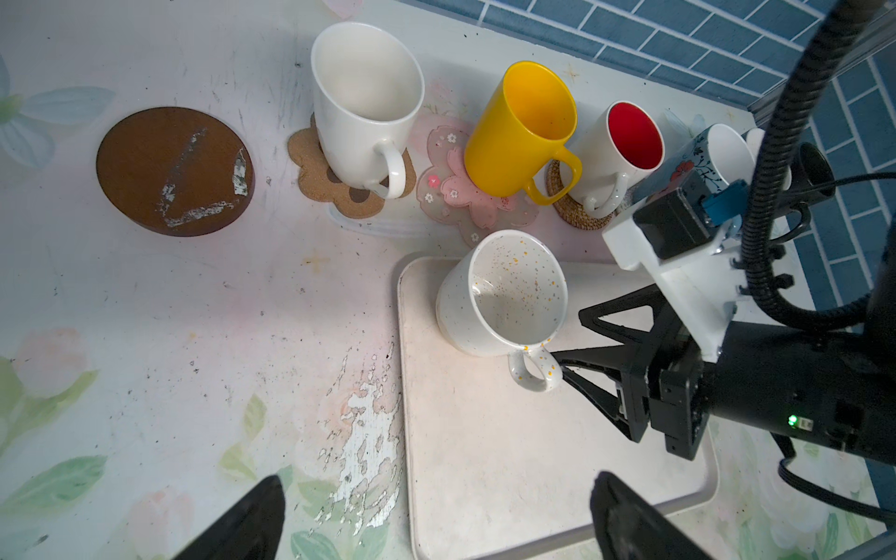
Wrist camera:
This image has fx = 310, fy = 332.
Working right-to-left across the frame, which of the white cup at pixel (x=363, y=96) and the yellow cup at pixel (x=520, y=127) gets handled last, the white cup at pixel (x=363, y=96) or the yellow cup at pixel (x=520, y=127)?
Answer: the white cup
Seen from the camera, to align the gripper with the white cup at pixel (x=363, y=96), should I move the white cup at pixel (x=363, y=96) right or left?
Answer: right
